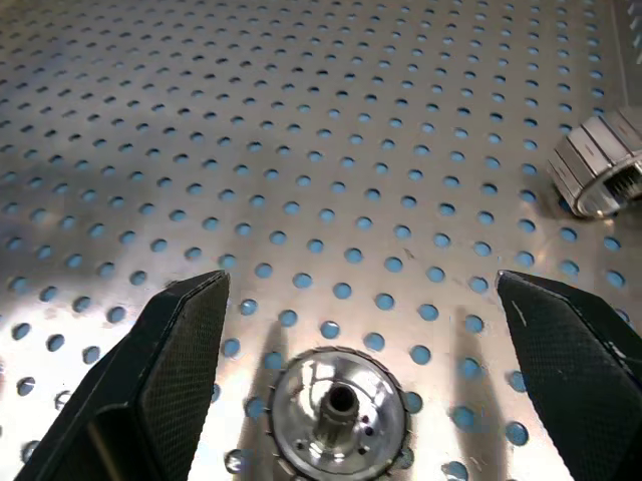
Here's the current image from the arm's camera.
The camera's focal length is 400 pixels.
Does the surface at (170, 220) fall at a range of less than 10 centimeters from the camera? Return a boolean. False
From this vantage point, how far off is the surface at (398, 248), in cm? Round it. 17 centimeters
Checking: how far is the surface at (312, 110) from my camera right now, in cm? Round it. 22 centimeters
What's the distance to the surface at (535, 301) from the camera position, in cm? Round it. 9 centimeters
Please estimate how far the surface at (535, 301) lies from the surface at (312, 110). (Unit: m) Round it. 0.17 meters
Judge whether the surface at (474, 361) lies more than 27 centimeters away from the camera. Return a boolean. False
